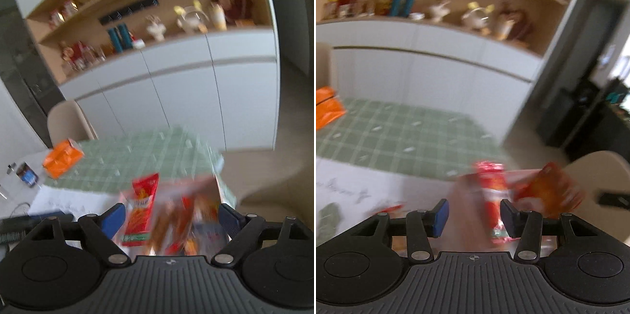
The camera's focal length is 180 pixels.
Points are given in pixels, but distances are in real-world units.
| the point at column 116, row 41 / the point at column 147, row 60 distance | 32.5 cm. |
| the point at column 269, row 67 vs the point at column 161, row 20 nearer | The point at column 269, row 67. |
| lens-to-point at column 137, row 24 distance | 107.8 cm. |
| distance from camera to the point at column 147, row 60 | 105.7 cm. |
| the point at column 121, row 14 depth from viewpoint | 103.0 cm. |
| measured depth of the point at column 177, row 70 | 105.9 cm. |
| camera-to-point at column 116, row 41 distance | 108.7 cm. |
